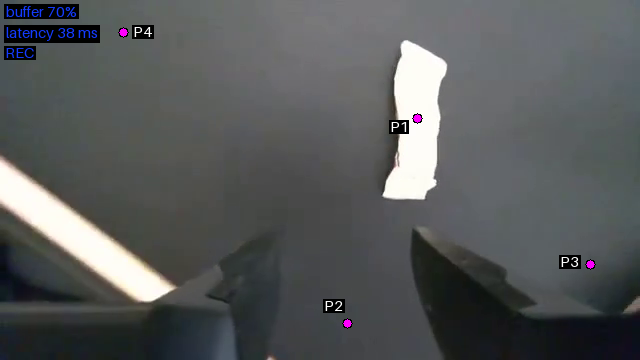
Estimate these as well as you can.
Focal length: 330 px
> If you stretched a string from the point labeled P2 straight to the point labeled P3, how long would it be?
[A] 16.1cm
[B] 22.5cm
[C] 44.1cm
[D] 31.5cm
[A] 16.1cm
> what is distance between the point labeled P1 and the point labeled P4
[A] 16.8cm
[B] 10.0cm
[A] 16.8cm
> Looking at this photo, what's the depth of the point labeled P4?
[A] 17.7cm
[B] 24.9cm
[A] 17.7cm
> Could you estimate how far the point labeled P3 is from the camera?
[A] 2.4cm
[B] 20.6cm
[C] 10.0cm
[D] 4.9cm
[B] 20.6cm
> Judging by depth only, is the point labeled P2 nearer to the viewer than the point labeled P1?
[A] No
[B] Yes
[A] No
